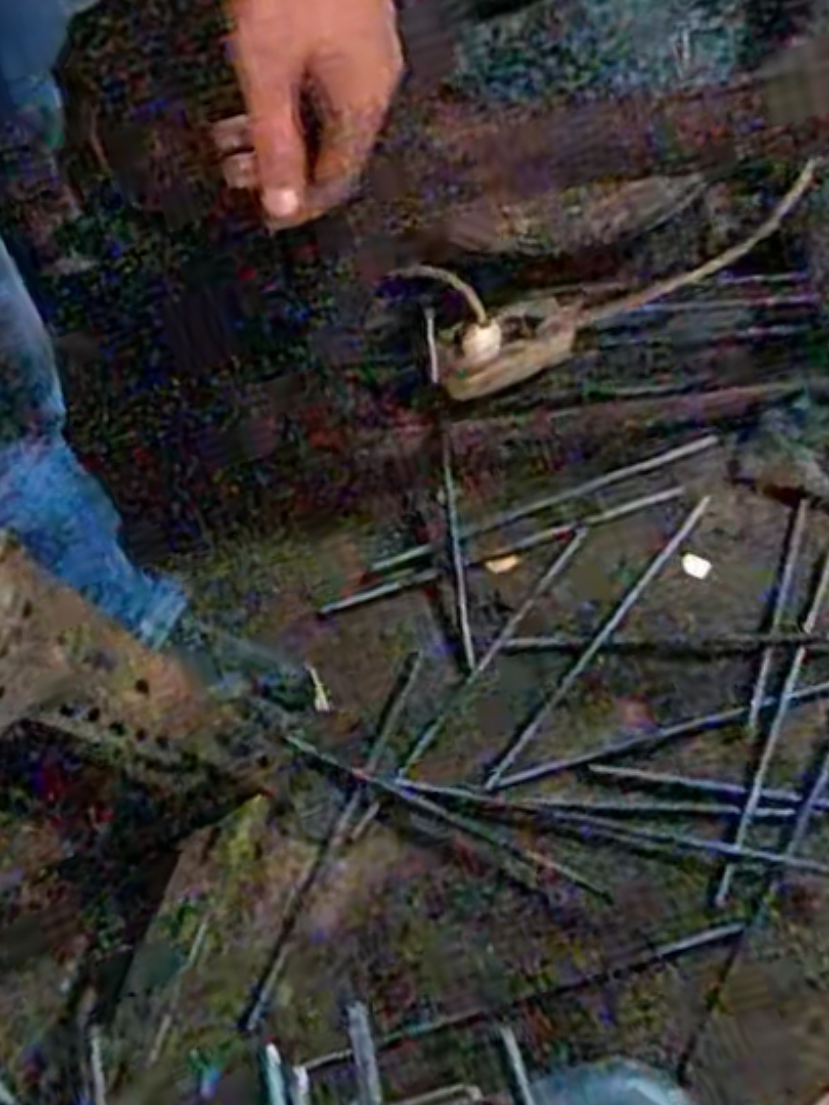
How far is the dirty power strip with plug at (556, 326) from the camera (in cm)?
112.1
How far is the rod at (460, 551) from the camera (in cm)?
104.2
